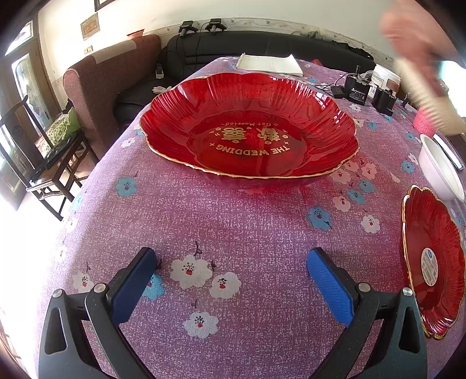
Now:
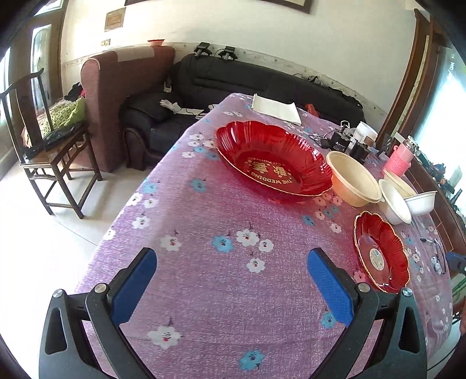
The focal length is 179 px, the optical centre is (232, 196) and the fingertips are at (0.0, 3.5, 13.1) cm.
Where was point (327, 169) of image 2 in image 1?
[345, 120]
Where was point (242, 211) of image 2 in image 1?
[186, 219]
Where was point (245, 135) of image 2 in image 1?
[206, 93]
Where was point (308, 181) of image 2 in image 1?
[317, 143]
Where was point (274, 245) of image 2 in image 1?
[242, 283]
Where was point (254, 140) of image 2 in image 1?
[223, 97]
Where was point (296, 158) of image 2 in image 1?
[293, 111]
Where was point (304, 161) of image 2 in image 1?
[306, 114]
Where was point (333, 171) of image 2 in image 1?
[356, 123]
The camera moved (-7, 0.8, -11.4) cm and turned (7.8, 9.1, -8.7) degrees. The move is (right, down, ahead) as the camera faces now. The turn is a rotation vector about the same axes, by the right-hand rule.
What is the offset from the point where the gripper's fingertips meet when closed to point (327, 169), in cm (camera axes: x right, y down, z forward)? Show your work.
In image 1: (345, 120)
Lens distortion: too large to triangulate
Estimated depth ≈ 27.8 cm
Right of the camera ≈ 16.6 cm
Down from the camera ≈ -4.7 cm
Offset = (right, down, depth) − fingertips = (16.6, -4.7, 27.8) − (0.0, 3.5, 13.1) = (16.6, -8.2, 14.7) cm
Is that point where the fingertips would close? no
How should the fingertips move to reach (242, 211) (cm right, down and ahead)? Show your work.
In image 1: (186, 219)
Lens distortion: small
Without the rotation = (186, 219) rotated by (-7.8, -9.1, 8.7) degrees = (147, 236)
Shift in x = 147 − 242 = -95 px
Pixels from centre = 147 − 232 = -85 px
Depth = (focal length × move right − pixels from centre × move ahead) / shift = (179 × (-7) − (-85) × (-11.4)) / (-95) = (-1253 − 969) / (-95) = -2222 / (-95) = 23.4 cm
Right of the camera = (x − centre x) × depth / focal length = (242 − 232) × 23.4 / 179 = 1.3 cm
Down from the camera = (y − centre y) × depth / focal length = (211 − 196) × 23.4 / 179 = 2.0 cm
Offset = (right, down, depth) − fingertips = (1.3, 2.0, 23.4) − (0.0, 3.5, 13.1) = (1.3, -1.5, 10.3) cm
Is that point where the fingertips would close? no
